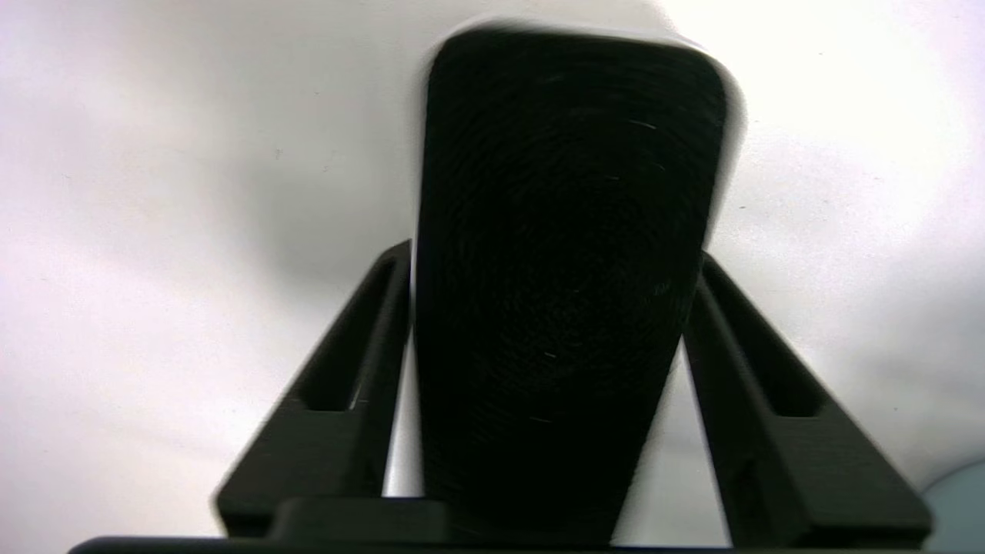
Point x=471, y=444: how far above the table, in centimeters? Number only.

3.5

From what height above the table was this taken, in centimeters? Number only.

12.0

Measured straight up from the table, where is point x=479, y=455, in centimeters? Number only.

3.5

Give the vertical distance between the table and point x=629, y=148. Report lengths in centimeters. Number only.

3.1

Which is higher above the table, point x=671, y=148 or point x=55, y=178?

point x=671, y=148

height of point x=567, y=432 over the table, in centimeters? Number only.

3.5

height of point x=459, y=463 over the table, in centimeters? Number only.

3.5

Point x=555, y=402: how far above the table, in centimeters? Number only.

3.4

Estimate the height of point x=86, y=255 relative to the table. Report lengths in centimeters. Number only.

0.0

